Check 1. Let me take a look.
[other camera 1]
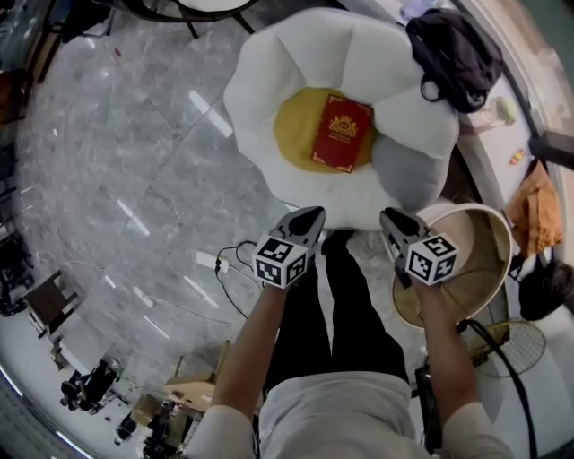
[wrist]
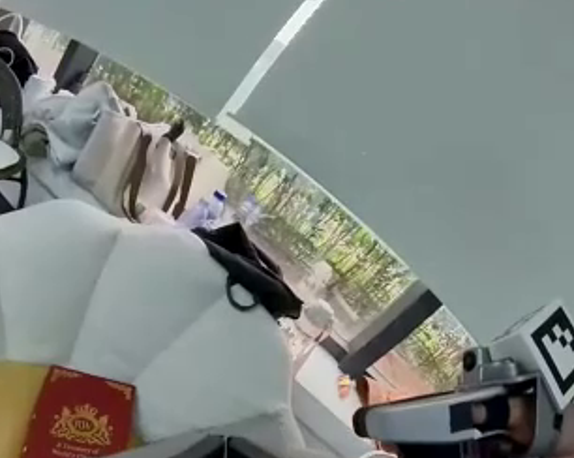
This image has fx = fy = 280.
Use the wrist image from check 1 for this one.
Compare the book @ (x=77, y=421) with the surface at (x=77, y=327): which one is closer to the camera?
the book @ (x=77, y=421)

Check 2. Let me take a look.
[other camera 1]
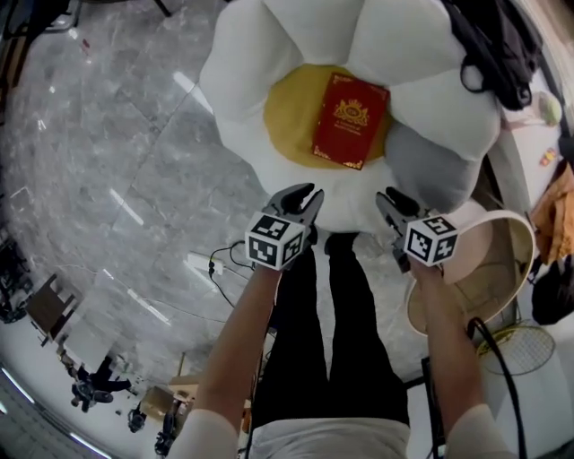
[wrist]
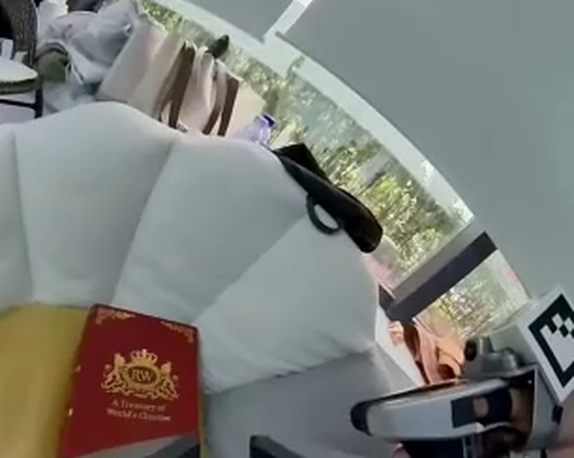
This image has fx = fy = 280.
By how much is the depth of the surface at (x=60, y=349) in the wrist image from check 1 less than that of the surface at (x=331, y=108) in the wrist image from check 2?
70.5 centimeters

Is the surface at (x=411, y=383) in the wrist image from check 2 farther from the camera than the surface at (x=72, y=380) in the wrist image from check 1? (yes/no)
yes

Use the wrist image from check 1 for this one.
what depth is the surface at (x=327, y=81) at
about 80.6 centimeters

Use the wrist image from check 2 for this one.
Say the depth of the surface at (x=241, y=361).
about 40.5 centimeters

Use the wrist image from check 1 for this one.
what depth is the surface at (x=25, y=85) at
about 78.0 centimeters

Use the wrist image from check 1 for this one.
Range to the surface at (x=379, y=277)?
about 122.0 centimeters

